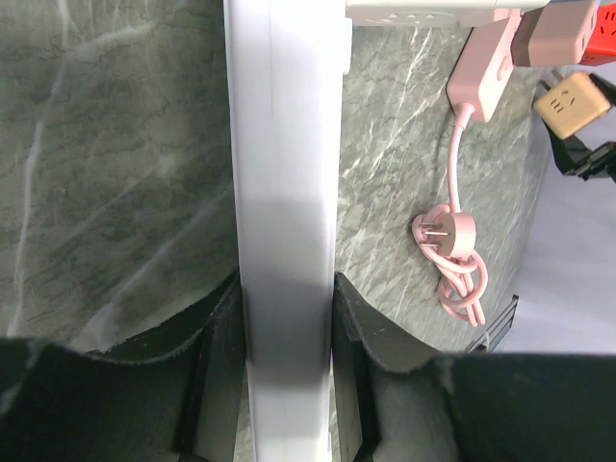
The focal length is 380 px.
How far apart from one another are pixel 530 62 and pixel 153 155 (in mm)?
295

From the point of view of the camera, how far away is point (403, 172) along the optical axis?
279 millimetres

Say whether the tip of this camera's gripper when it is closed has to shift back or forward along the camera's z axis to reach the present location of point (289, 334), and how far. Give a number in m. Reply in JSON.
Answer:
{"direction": "back", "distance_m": 0.027}

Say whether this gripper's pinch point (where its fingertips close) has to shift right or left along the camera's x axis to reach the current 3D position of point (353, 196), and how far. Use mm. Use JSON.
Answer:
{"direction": "right", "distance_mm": 36}

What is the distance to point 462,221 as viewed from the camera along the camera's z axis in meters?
0.276

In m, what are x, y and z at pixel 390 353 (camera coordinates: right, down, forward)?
(0.016, 0.023, 0.072)

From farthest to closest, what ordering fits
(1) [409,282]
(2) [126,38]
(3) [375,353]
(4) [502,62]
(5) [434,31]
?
(1) [409,282], (4) [502,62], (5) [434,31], (2) [126,38], (3) [375,353]

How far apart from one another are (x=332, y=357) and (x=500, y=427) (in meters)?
0.103

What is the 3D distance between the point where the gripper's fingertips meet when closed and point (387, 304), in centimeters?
19.1

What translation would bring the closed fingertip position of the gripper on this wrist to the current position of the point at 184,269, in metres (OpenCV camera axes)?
(-0.047, -0.002, 0.013)

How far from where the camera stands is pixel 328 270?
0.384 ft

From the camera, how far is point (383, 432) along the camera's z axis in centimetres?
6.0

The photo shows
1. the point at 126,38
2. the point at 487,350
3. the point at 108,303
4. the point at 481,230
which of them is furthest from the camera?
the point at 487,350

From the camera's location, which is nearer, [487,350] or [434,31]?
[434,31]

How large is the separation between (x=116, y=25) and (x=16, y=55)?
0.030 metres

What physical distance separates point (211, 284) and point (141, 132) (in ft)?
0.245

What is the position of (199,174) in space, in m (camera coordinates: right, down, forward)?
(-0.044, -0.024, 0.155)

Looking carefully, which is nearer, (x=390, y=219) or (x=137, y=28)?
(x=137, y=28)

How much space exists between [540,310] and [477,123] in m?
0.528

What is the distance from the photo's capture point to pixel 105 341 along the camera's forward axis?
0.145 m

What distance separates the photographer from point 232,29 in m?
0.090

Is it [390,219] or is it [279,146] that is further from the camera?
[390,219]

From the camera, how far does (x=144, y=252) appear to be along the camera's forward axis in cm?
14.7

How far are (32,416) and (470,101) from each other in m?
0.317

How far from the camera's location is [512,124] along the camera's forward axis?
43.6 centimetres

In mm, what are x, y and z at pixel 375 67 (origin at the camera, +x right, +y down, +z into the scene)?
(41, -98, 221)

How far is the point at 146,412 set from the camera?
55 millimetres
